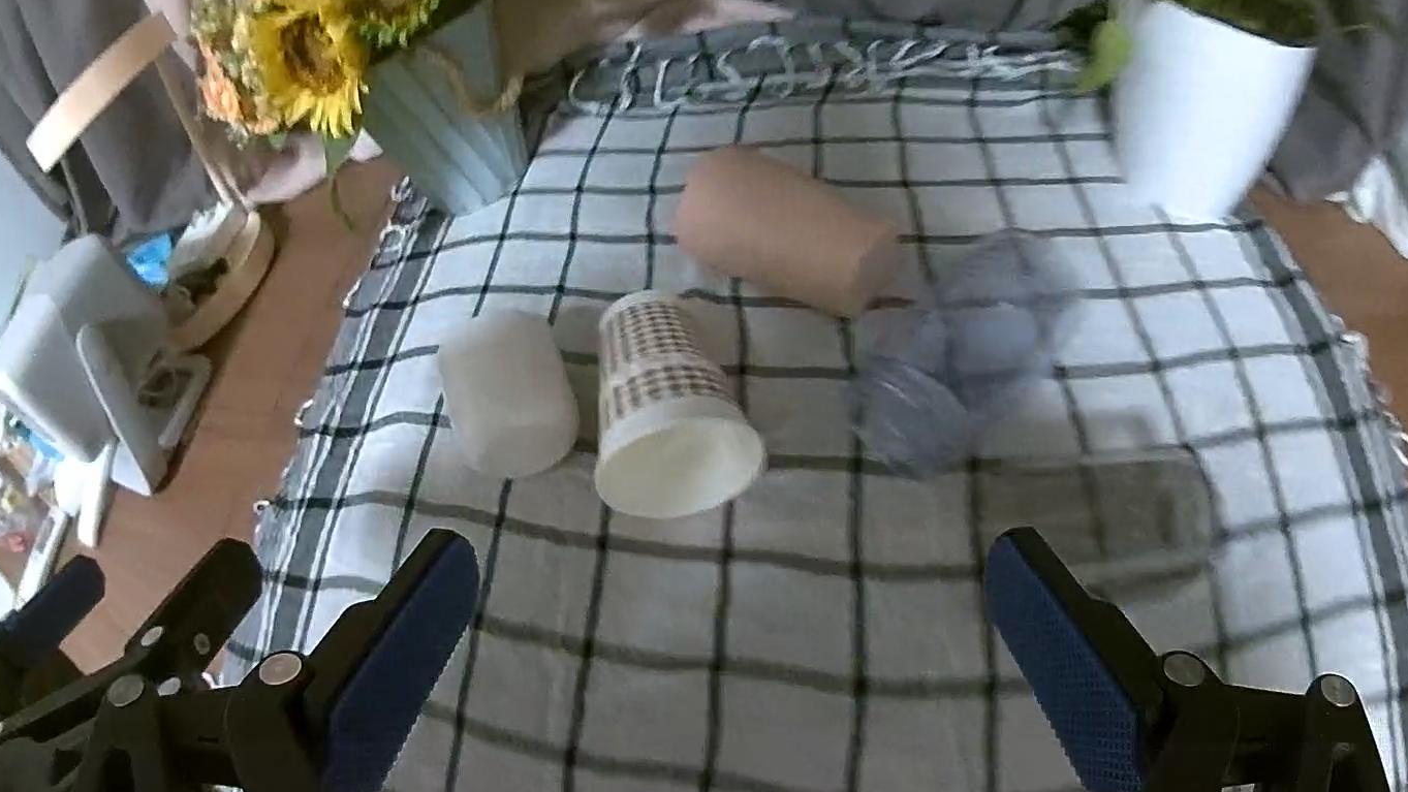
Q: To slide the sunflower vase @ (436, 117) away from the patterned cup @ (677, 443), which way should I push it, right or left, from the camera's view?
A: Left.
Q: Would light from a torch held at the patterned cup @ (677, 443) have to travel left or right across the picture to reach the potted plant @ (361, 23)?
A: Left.
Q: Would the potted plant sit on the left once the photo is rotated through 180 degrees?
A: No.
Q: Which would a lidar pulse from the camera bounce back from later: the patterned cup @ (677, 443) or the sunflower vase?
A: The sunflower vase.
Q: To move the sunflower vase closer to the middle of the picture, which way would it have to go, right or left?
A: Right.
